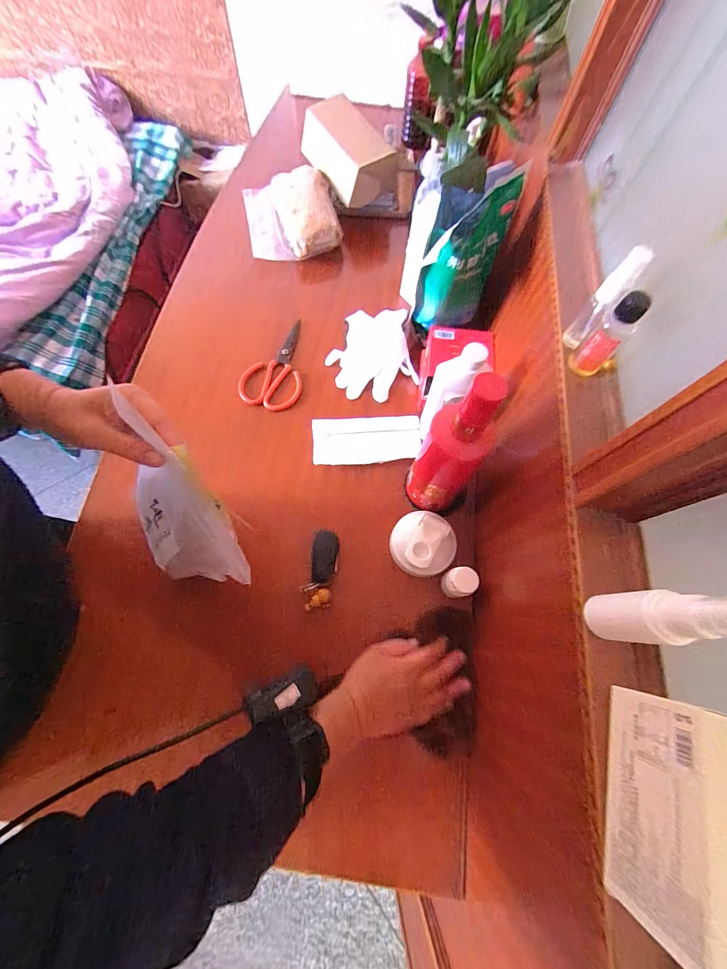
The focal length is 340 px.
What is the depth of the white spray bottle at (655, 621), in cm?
19.9
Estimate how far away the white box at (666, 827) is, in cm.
18.1
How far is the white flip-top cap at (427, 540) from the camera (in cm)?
47.3
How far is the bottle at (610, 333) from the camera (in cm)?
29.9
